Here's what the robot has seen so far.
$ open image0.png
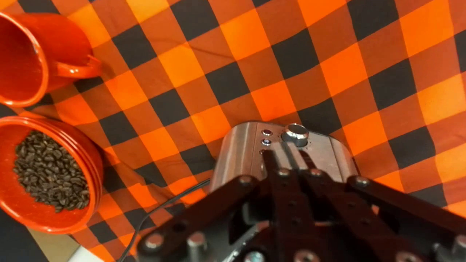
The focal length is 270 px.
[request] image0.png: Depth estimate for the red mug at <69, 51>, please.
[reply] about 0.282 m
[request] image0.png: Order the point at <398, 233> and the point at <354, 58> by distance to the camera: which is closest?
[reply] the point at <398, 233>
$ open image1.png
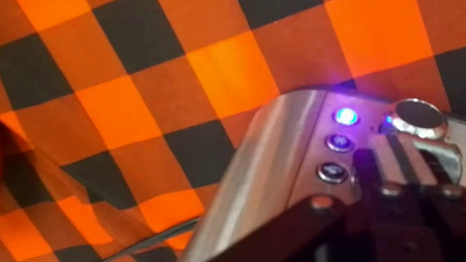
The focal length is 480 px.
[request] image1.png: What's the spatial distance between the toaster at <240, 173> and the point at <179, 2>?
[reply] about 0.110 m
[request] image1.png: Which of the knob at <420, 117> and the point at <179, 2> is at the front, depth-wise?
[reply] the knob at <420, 117>
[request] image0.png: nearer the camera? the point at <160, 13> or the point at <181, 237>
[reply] the point at <181, 237>
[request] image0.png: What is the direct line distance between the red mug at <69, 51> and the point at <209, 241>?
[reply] about 0.279 m
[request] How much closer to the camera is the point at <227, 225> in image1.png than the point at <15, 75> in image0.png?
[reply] 0.133 m
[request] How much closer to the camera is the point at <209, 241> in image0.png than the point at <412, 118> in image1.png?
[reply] 0.094 m
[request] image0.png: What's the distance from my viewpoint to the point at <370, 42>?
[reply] about 0.268 m
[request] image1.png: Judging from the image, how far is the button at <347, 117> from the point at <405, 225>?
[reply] about 0.106 m
